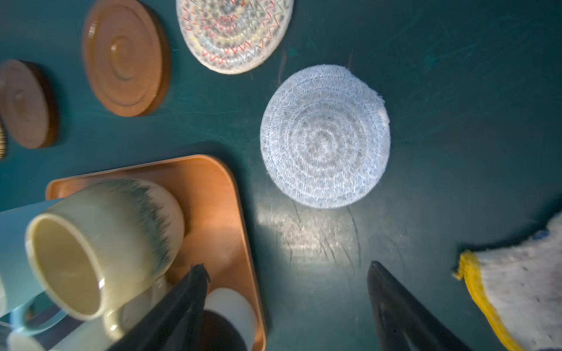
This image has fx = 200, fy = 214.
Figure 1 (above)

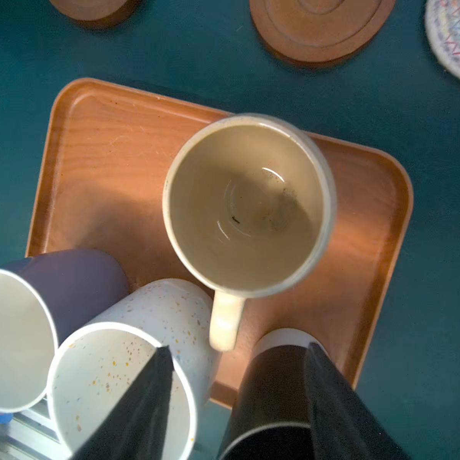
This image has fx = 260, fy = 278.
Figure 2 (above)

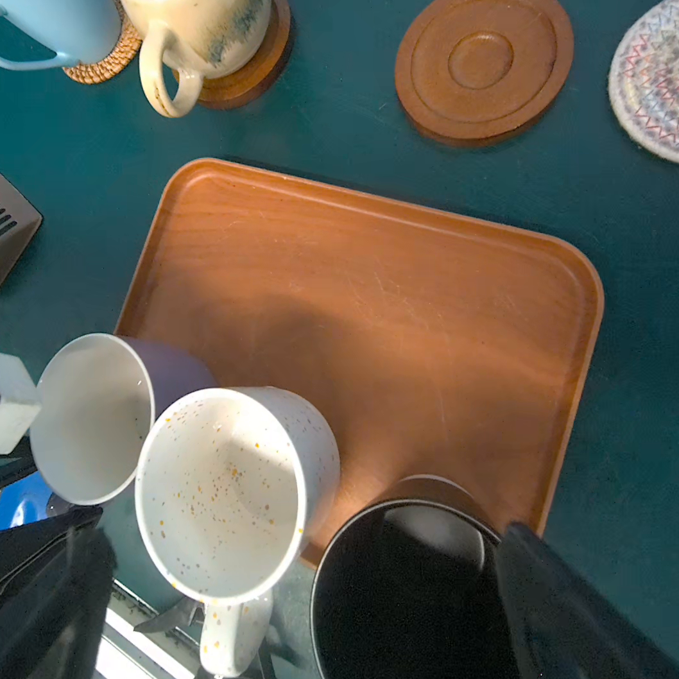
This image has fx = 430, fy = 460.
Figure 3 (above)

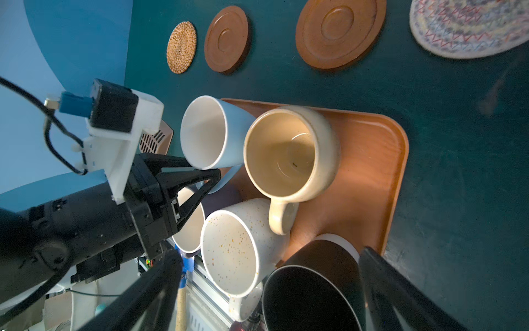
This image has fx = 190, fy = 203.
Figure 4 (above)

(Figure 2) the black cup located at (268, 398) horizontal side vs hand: right
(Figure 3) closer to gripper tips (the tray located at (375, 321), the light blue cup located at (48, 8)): the tray
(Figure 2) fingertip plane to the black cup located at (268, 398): 0.017 metres
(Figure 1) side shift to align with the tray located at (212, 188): left 0.069 metres
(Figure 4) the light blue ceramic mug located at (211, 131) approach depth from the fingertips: 0.183 metres
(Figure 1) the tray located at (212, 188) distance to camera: 0.203 metres
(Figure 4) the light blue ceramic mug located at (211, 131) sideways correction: left 0.072 metres
